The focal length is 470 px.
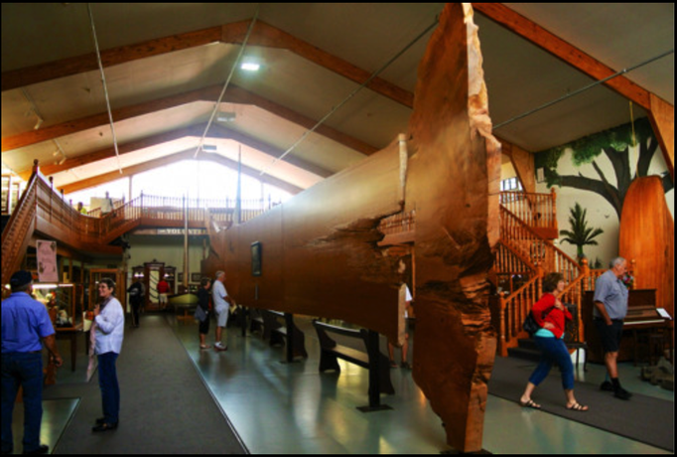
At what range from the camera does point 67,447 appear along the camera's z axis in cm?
344

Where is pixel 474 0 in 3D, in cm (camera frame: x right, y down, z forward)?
(234, -390, 808)

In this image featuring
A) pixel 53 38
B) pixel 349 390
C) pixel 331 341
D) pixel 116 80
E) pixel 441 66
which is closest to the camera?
pixel 441 66

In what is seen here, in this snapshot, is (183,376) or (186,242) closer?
(183,376)

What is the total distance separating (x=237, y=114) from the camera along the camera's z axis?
17625 millimetres

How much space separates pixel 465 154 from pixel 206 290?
720 cm

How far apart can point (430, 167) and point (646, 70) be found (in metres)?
8.34

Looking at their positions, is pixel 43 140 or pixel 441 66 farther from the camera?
pixel 43 140

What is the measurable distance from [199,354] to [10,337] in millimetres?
4722

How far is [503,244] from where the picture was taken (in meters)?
9.28

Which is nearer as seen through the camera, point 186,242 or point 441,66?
point 441,66

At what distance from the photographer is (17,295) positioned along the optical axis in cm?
335

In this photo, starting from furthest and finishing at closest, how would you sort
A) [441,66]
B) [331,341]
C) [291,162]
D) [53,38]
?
[291,162] → [53,38] → [331,341] → [441,66]

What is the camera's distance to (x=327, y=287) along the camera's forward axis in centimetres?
400

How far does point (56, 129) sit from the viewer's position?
11.9m

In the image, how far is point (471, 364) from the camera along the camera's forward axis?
7.88ft

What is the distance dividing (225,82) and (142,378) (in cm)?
1080

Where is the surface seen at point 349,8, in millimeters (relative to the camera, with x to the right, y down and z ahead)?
(228, -4385, 9414)

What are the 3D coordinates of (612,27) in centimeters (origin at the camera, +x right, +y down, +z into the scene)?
(463, -339, 796)

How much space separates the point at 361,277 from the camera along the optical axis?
135 inches

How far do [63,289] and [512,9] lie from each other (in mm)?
9617

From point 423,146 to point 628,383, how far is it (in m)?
4.85

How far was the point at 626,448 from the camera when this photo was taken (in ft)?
11.2
